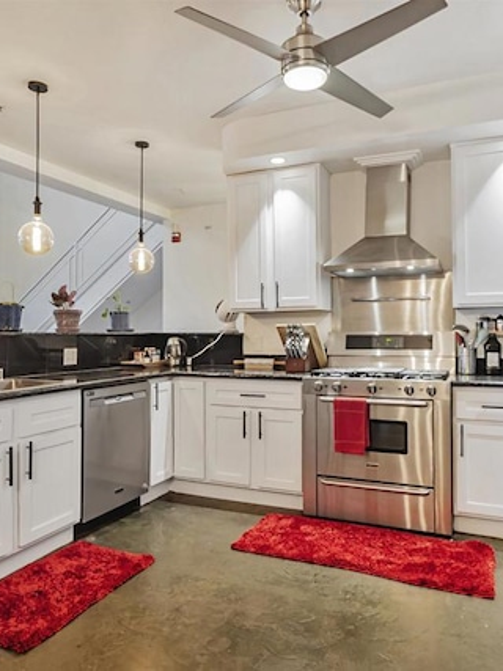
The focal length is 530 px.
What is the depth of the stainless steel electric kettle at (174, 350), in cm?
471.9
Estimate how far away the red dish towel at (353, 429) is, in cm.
341.2
